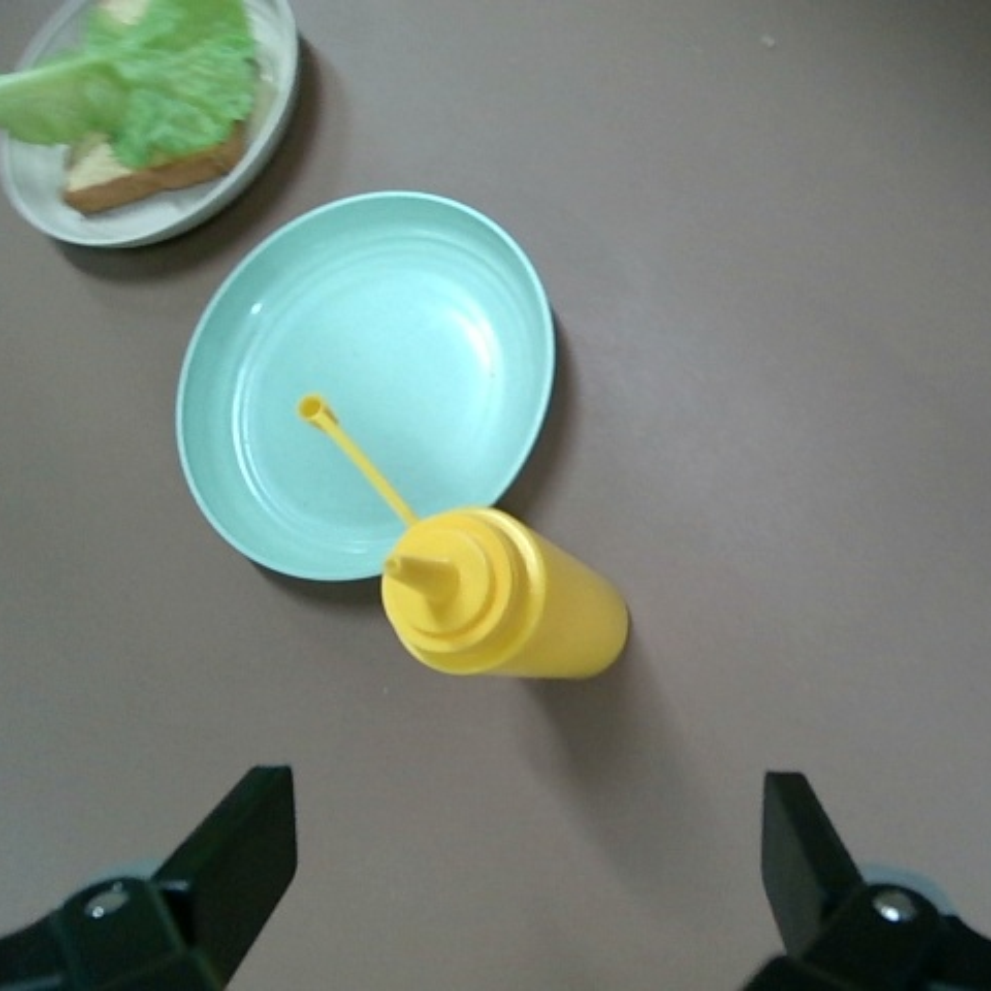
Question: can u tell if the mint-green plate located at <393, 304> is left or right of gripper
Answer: left

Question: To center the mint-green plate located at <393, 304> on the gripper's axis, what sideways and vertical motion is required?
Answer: left by 8.8 cm and up by 13.0 cm

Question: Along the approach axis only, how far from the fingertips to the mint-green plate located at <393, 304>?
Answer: 26.5 cm

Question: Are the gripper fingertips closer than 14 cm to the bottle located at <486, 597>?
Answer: yes

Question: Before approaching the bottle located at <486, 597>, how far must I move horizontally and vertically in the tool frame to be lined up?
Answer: left by 1.6 cm and up by 2.8 cm

